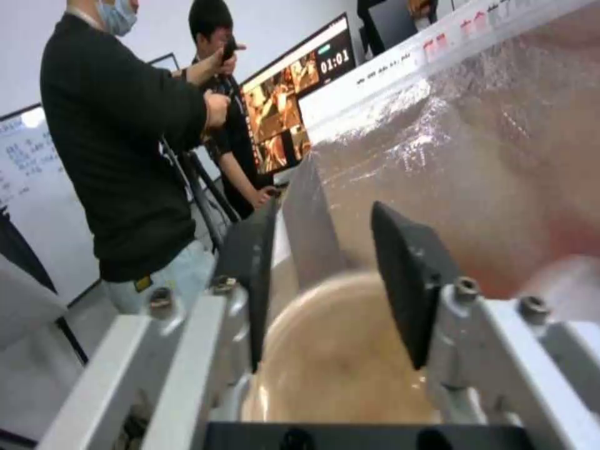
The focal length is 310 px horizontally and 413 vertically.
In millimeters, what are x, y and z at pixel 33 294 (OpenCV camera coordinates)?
(-989, 185, 1117)

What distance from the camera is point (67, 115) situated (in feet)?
2.638

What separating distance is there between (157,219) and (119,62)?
343 mm

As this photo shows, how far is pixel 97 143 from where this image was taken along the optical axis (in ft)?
2.741

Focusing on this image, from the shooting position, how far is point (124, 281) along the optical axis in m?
0.934

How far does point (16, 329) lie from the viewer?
47.75 inches

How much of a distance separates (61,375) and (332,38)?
2.537m

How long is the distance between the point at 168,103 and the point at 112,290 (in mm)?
479

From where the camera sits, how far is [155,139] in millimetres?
878

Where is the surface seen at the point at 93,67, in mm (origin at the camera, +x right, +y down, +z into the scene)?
(-536, -315, 781)

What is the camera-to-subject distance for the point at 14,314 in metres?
1.151

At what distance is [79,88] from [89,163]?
14.9 centimetres

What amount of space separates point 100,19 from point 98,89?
0.730 ft

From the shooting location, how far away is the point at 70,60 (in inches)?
30.49

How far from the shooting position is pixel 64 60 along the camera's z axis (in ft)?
2.543

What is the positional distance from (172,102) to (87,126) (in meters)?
0.225

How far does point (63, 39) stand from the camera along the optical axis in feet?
2.586

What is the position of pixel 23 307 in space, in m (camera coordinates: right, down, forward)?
(-1.051, 0.225, 1.144)
